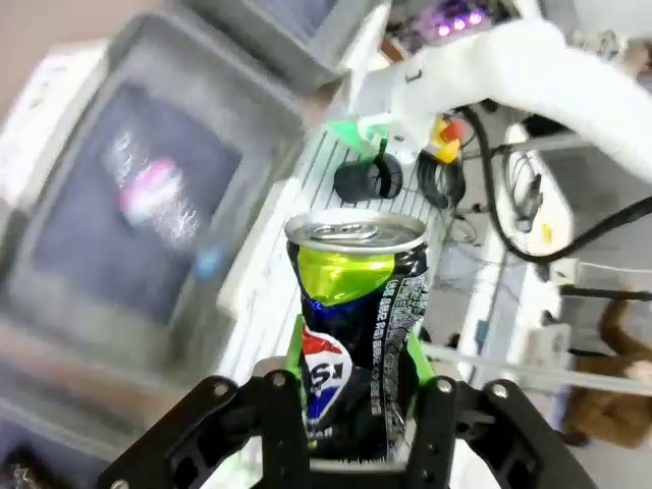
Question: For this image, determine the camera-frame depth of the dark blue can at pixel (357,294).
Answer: about 11.2 centimetres

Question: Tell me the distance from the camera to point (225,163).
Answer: about 40.1 centimetres

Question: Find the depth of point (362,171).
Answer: about 63.3 centimetres

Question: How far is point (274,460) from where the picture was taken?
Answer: about 7.9 centimetres

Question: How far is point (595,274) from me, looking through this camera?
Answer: about 108.0 centimetres

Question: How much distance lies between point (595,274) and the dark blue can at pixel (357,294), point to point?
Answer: about 136.5 centimetres

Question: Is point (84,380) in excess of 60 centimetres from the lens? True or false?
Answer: false

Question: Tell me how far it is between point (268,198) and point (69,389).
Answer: about 29.1 centimetres

